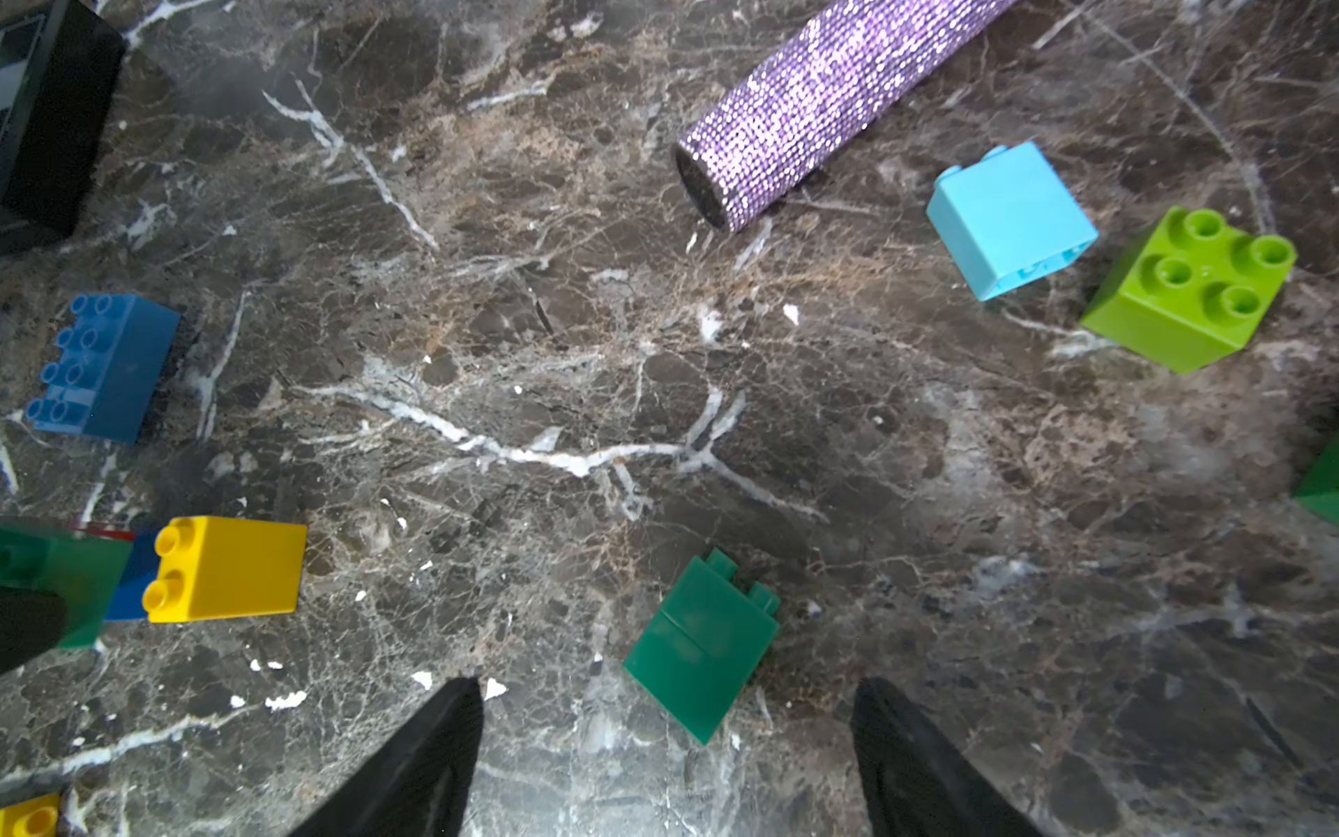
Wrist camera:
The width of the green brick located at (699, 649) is 3.1 cm.
